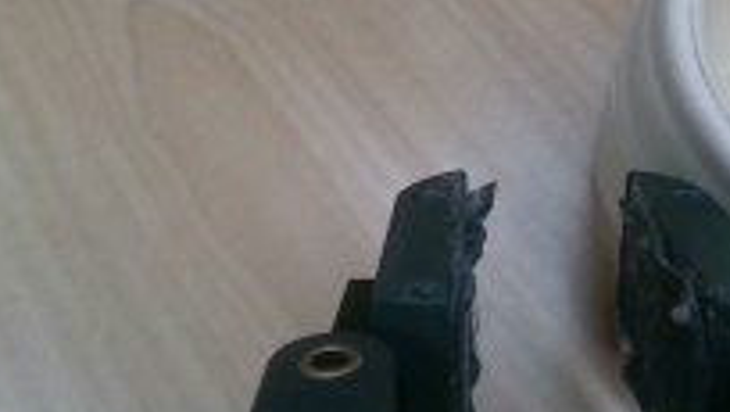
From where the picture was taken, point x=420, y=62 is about 15.8 cm away.
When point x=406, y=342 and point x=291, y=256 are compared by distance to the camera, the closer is point x=406, y=342.
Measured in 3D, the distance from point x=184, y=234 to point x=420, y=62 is 5.7 cm.
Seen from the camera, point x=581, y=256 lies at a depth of 13.5 cm.
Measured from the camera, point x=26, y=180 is 16.1 cm away.
